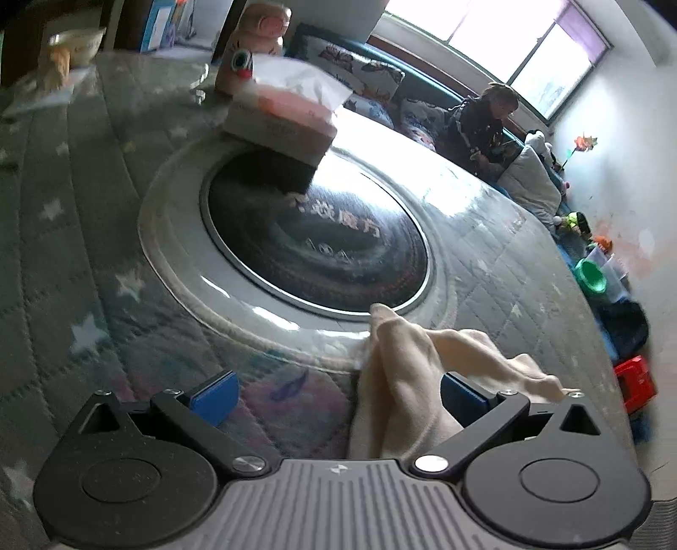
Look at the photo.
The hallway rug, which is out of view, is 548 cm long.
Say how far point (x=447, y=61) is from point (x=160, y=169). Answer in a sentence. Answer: Measured in 3D, the distance from point (x=447, y=61) to point (x=160, y=169) is 2.568 m.
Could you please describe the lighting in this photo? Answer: Bright daylight comes in through the window at the top right, while much of the room is dimmer.
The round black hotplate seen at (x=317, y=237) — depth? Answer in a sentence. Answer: From the lens, the round black hotplate seen at (x=317, y=237) is about 0.255 m away.
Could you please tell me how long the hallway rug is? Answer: 548 cm
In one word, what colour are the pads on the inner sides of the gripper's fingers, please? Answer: Blue
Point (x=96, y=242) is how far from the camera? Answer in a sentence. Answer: From the lens, point (x=96, y=242) is about 0.156 m away.
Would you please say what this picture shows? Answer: A gripper reaches towards a crumpled piece of fabric on a covered table with a round black panel and a tissue box, while a person sits in the background near a window.
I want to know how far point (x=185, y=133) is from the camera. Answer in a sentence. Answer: Point (x=185, y=133) appears at a camera distance of 0.259 m.
